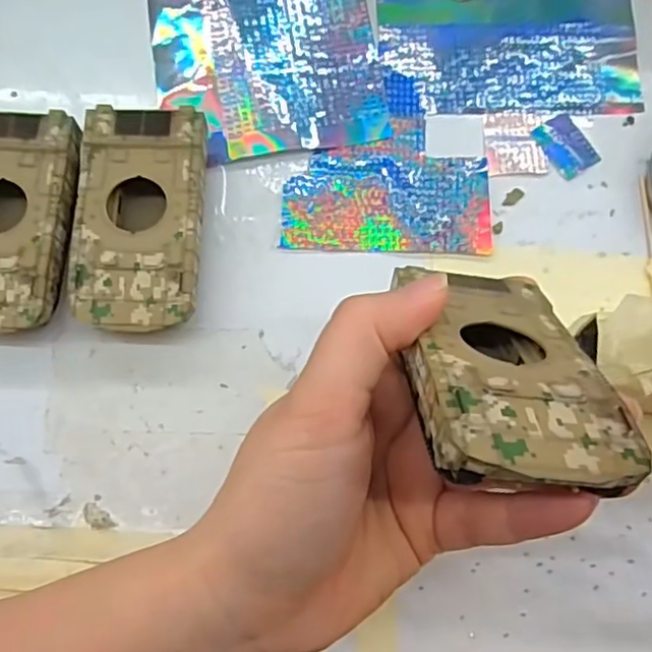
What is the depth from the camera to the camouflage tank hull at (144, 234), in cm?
26.6
